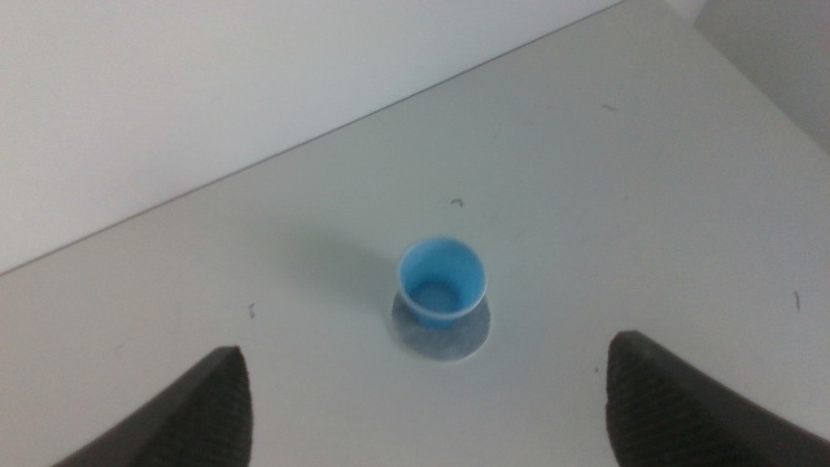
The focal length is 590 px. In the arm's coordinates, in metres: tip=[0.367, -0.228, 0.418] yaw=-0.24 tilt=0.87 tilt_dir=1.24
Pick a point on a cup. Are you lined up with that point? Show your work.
Cup: pixel (442, 279)
Spot straight below the gripper: below the picture
Gap right in the picture ≈ 0.057 m
Gap up in the picture ≈ 0.194 m
Picture right, in the arm's axes = (cos(yaw), sin(yaw)) = (cos(-0.24), sin(-0.24)) = (0.971, -0.238)
Picture up, in the arm's axes = (-sin(yaw), cos(yaw)) = (0.238, 0.971)
Move = gap right × picture right + gap up × picture up = 0.057 × (0.971, -0.238) + 0.194 × (0.238, 0.971) = (0.102, 0.175) m
Goal = tip + move = (0.367, -0.228) + (0.102, 0.175) = (0.469, -0.053) m
Distance to move = √(0.102² + 0.175²) = 0.203 m
Lined up (within 0.02 m)? 0.203 ≥ 0.02, so no
